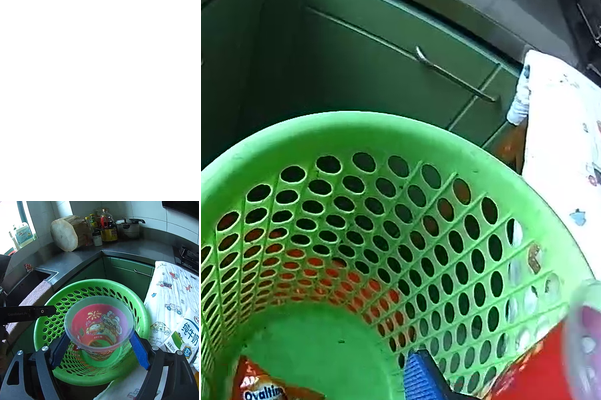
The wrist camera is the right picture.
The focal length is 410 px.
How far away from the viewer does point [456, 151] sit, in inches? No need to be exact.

Approximately 10 inches.

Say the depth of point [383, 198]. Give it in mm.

Approximately 274 millimeters.

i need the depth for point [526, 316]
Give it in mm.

Approximately 278 millimeters.

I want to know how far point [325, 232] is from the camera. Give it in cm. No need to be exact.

Approximately 29 centimeters.

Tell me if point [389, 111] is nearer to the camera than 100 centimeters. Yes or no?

Yes.

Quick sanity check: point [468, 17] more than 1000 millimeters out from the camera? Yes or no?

No.

